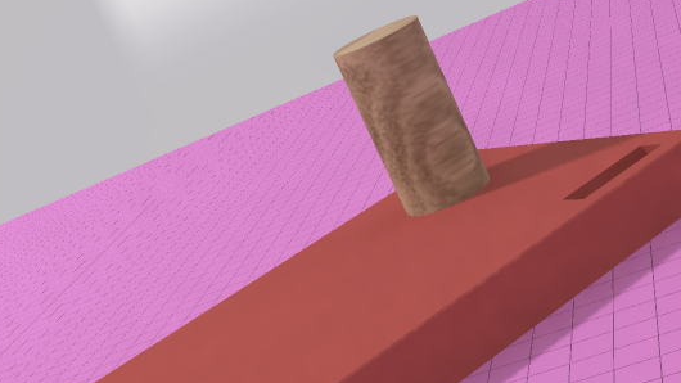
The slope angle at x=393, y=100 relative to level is 90°.
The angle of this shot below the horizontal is 12°.
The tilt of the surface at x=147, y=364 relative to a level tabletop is 0°.
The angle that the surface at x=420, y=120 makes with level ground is 90°.
